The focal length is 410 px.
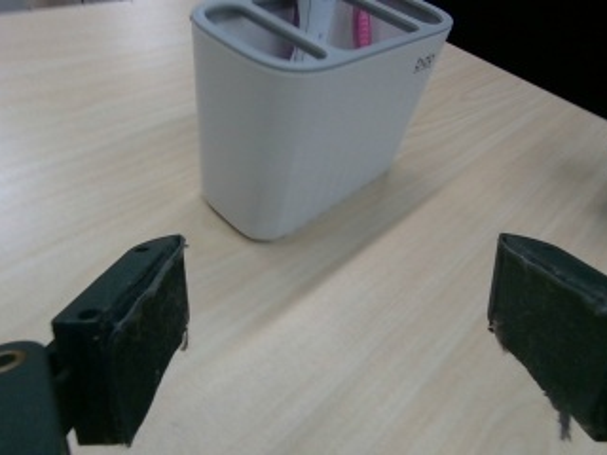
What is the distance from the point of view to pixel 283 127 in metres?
0.19

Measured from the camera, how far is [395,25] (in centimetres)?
23.5

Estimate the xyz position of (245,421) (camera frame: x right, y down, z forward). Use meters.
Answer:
(-0.024, 0.082, 0.172)

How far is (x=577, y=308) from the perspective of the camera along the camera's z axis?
0.231 feet

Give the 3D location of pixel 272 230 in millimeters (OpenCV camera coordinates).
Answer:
(-18, 2, 234)

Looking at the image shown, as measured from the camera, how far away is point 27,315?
0.19m

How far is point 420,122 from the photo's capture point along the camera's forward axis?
37.9cm

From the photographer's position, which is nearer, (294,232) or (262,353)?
(262,353)

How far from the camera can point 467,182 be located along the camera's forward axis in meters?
0.33

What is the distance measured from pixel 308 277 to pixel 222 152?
0.271 feet

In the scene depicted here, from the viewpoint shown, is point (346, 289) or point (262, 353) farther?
point (346, 289)

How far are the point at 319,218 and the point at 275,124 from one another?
0.306 ft

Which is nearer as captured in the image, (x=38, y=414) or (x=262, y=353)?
(x=38, y=414)

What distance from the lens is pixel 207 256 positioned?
230mm

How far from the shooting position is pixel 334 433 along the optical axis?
6.91 inches

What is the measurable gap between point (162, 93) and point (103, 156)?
9.1 centimetres

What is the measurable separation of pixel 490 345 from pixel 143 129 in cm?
26.9

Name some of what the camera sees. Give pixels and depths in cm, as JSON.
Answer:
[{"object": "holder", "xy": [313, 105], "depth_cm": 18.2}, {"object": "pink brush handle", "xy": [361, 23], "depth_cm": 25.8}]
